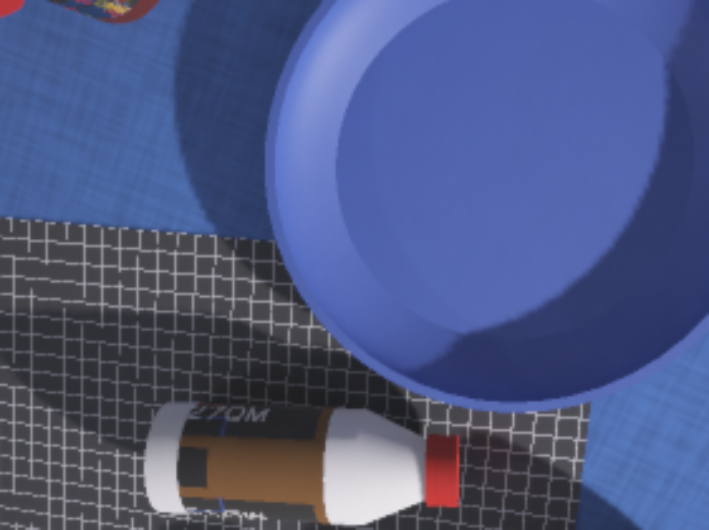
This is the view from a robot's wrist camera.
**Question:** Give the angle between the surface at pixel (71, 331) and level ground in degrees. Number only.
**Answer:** 0

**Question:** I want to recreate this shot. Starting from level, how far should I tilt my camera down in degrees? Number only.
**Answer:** 78

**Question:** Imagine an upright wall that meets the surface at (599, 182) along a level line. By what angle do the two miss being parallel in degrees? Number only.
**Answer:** 90

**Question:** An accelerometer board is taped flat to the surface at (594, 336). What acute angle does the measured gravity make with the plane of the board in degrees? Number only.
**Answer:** 59

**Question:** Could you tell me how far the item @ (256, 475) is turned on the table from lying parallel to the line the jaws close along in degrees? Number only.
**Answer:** 2

